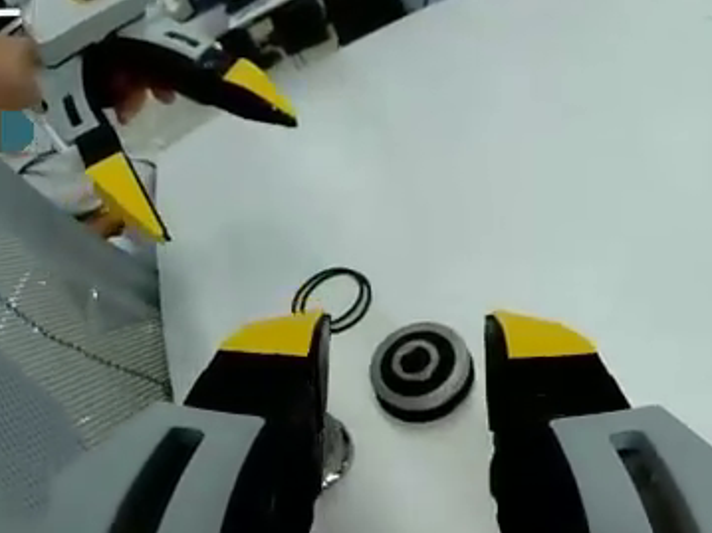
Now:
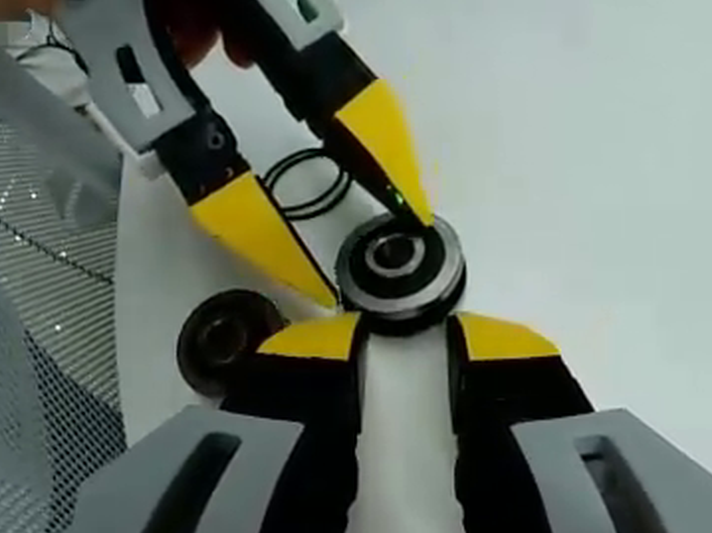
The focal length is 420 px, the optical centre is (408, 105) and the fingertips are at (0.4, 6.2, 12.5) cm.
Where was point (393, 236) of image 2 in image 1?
[413, 345]
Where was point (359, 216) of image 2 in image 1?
[383, 330]
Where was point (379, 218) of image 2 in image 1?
[401, 331]
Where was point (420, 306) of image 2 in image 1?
[439, 402]
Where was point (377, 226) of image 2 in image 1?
[400, 337]
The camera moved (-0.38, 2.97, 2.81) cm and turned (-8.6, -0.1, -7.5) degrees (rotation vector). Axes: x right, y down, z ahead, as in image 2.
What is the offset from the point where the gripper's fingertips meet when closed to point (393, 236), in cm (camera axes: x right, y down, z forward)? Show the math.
Match in image 1: (413, 345)
Lens distortion: too large to triangulate
Depth ≈ 13.3 cm
Right of the camera ≈ -0.5 cm
Down from the camera ≈ 4.3 cm
From the fingertips = (right, down, depth) − fingertips = (-0.5, 4.3, 13.3) − (0.4, 6.2, 12.5) = (-0.9, -1.9, 0.8) cm
Between the fingers? no
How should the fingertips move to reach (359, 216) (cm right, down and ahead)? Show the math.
Match in image 1: (383, 330)
Lens distortion: too large to triangulate
Depth ≈ 17.0 cm
Right of the camera = (x − centre x) × depth ÷ focal length = (359 − 408) × 17.0 ÷ 420 = -2.0 cm
Down from the camera = (y − centre y) × depth ÷ focal length = (216 − 105) × 17.0 ÷ 420 = 4.5 cm
From the fingertips = (right, down, depth) − fingertips = (-2.0, 4.5, 17.0) − (0.4, 6.2, 12.5) = (-2.4, -1.7, 4.5) cm
Between the fingers? no
